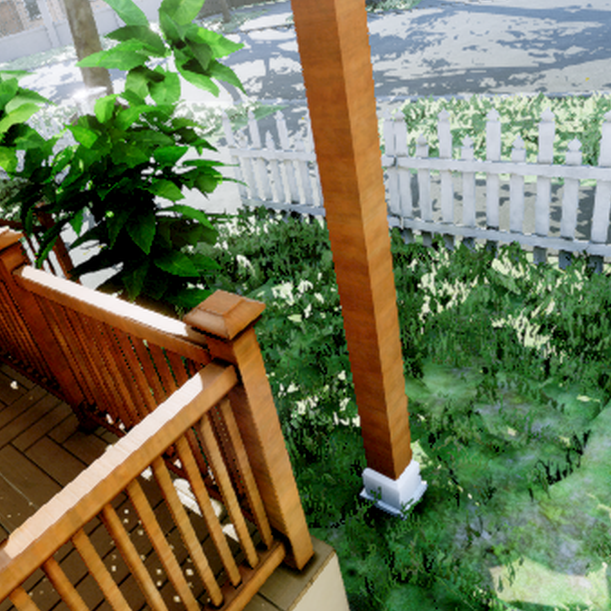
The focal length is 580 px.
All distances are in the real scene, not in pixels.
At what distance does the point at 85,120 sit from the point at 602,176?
345cm

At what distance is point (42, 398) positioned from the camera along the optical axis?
3.03 m

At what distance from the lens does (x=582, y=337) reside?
384cm

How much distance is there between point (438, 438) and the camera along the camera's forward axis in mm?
3455

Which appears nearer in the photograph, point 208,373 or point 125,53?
point 208,373

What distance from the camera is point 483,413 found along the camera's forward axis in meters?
3.58

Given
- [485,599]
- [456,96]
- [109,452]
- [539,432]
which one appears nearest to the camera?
[109,452]

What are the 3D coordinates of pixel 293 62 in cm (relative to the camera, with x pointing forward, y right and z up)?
(1362, -37, 567)

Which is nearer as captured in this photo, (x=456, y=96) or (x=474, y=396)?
(x=474, y=396)

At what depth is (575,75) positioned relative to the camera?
29.2ft

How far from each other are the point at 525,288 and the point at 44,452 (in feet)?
11.5

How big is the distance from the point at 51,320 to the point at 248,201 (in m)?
4.34

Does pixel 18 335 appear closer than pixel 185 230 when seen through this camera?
Yes

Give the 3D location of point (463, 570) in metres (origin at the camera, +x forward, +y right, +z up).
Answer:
(2.79, 0.69, -1.21)

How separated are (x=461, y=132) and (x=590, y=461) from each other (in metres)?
5.42

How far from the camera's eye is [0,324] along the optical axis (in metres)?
2.87

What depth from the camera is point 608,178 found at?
14.0 feet

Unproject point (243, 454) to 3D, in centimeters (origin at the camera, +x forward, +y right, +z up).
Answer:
(166, -19, -43)

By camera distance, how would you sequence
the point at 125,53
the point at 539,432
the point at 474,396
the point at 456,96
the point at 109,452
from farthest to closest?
1. the point at 456,96
2. the point at 125,53
3. the point at 474,396
4. the point at 539,432
5. the point at 109,452

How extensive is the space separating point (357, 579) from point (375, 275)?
4.86ft

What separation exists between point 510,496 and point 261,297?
8.30 ft

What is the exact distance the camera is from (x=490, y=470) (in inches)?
127

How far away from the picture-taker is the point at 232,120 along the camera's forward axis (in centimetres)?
1049
